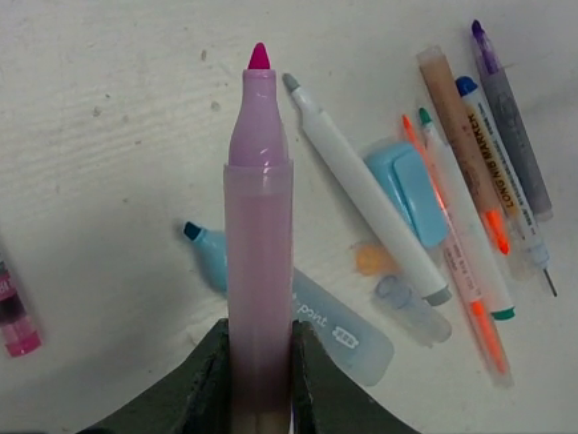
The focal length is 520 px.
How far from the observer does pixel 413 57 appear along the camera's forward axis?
0.236 m

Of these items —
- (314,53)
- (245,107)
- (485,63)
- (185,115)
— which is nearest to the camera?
(245,107)

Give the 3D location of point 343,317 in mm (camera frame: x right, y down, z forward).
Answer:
(22, 40, 206)

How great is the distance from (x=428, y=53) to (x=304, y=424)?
0.196 m

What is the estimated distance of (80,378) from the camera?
0.172 metres

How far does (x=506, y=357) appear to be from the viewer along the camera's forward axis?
0.262 metres

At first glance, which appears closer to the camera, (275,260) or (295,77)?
(275,260)

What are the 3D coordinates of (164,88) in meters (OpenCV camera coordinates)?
(-0.044, -0.045, 0.186)

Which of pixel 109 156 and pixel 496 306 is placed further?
pixel 496 306

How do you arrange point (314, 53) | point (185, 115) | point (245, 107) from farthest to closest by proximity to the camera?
point (314, 53) > point (185, 115) > point (245, 107)

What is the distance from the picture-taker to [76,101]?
17.3cm

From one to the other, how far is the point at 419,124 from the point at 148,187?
0.410 feet

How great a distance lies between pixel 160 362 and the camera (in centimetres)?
18.4

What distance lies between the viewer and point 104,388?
17.5cm

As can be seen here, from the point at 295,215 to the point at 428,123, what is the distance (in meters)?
0.077

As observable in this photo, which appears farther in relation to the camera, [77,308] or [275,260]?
[77,308]

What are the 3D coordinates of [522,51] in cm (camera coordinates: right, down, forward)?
(12.1, -8.5, 26.8)

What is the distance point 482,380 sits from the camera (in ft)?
0.832

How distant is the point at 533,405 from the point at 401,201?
15.0 cm

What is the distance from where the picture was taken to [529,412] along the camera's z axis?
0.270 metres

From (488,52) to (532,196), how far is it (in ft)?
0.244

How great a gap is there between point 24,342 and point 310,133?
0.412ft

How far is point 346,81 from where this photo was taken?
22.0 cm
